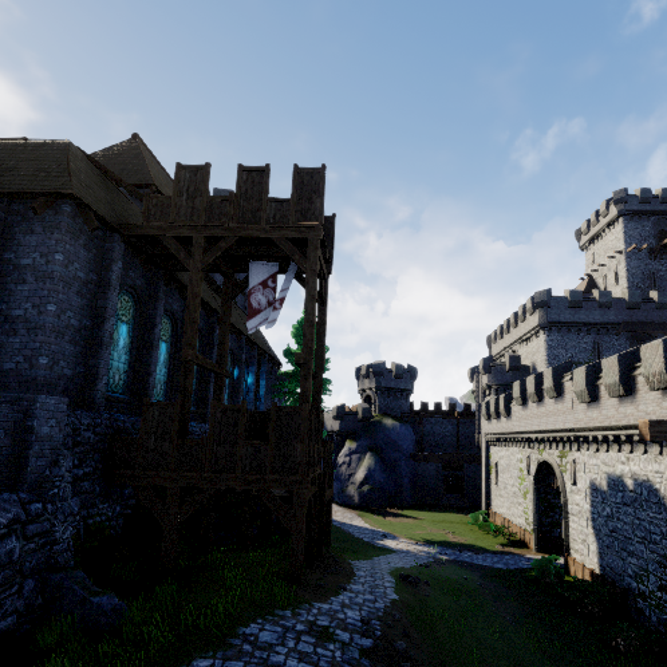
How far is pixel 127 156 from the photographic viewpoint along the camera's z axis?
2609 cm

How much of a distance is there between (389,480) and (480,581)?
27.2 metres

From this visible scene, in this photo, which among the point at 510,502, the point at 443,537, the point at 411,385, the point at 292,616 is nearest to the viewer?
the point at 292,616

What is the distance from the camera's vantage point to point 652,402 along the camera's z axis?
16.4 metres

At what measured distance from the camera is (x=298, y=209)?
48.4 feet

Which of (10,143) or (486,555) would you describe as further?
(486,555)

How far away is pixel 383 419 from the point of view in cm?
5323

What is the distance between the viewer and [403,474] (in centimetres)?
4840

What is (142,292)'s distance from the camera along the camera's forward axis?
56.7 feet

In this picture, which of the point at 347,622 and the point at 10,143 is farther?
the point at 10,143

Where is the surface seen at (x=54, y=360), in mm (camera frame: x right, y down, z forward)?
(-7848, 830, 12618)

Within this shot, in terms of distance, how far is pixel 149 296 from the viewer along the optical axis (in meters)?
17.7

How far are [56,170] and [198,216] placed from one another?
13.4 ft

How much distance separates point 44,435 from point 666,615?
73.3 ft

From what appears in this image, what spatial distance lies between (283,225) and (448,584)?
54.3 feet

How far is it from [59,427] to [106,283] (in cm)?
530

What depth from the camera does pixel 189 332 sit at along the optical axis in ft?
46.1

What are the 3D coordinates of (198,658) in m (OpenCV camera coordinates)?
(-2.58, 6.23, 7.87)

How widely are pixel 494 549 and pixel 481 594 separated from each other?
1143cm

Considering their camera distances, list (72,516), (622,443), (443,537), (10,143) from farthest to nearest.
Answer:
1. (443,537)
2. (622,443)
3. (10,143)
4. (72,516)

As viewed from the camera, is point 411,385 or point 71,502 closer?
point 71,502

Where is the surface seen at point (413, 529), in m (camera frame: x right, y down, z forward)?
(6.80, 16.70, 34.71)

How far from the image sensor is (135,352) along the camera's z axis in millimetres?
16663
